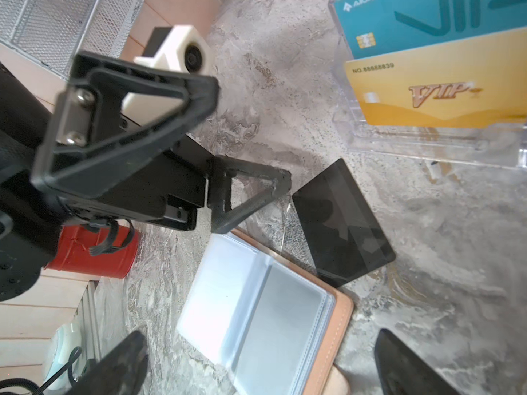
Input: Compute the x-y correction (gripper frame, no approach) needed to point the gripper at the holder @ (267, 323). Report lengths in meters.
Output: 0.008 m to the right, then 0.074 m down.
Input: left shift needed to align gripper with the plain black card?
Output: No.
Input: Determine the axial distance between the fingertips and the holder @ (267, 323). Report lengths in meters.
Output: About 0.068 m.
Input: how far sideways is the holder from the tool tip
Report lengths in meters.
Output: 0.008 m to the right.
